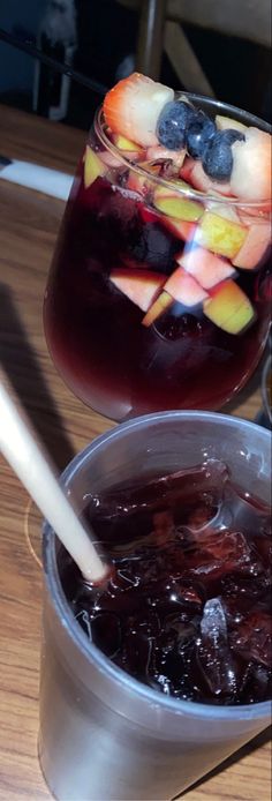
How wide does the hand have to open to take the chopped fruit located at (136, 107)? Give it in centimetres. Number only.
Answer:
2.3
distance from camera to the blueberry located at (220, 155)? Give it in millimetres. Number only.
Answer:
557
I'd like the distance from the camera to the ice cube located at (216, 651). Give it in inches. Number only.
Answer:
19.5
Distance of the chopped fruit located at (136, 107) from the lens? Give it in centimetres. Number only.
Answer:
56.7
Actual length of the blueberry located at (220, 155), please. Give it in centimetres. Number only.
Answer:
1.9
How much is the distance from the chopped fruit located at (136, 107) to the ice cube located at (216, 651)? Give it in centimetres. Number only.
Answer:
20.5
